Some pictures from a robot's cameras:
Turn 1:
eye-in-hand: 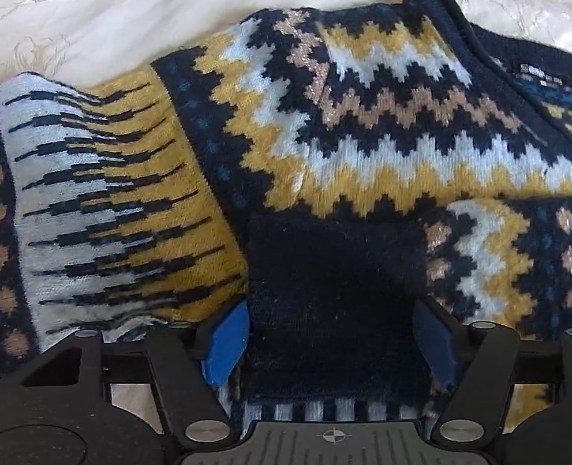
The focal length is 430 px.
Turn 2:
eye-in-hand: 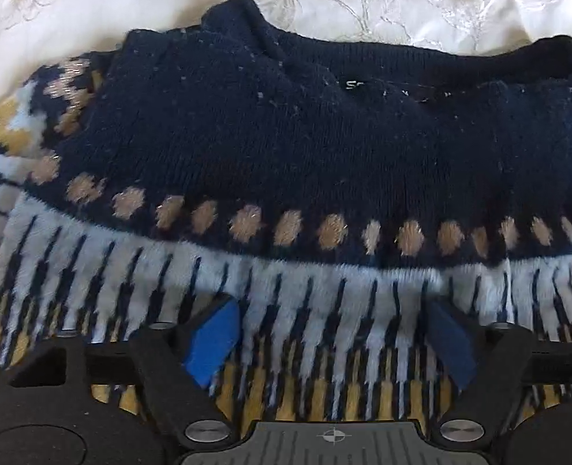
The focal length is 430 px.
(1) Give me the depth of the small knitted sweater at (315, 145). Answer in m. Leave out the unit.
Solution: 0.148
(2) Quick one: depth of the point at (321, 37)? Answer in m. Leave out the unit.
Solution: 0.181
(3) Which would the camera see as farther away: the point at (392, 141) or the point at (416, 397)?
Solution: point at (392, 141)
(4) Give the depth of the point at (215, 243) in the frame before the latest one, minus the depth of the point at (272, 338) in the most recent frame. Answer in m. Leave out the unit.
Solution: 0.021
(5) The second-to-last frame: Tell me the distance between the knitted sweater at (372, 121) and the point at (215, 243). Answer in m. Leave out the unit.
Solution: 0.082
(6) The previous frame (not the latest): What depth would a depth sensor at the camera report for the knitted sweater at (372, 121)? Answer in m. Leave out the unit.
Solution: 0.174
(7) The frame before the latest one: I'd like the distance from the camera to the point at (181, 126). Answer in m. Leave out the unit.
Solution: 0.172
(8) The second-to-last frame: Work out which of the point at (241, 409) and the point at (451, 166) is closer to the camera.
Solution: point at (241, 409)
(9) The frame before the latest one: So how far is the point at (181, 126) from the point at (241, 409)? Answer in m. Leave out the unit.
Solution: 0.112
